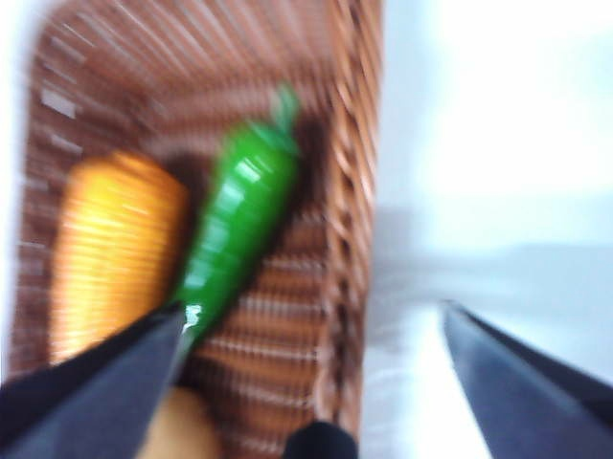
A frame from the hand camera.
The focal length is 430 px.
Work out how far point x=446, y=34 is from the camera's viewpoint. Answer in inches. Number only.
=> 7.6
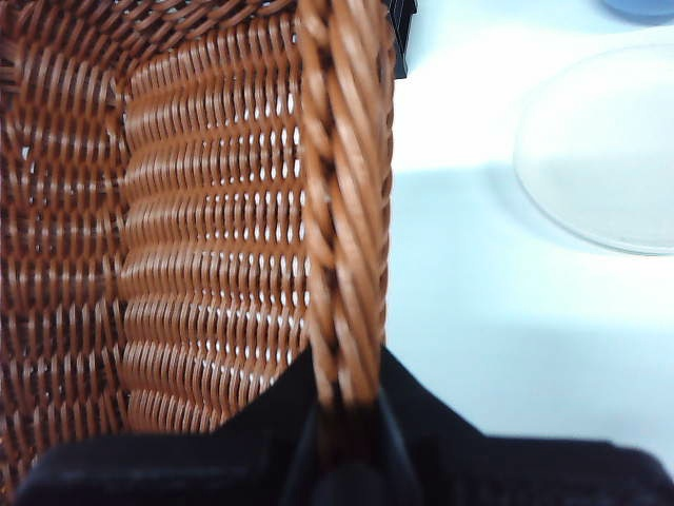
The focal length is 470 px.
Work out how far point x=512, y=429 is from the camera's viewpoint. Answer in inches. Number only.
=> 12.5
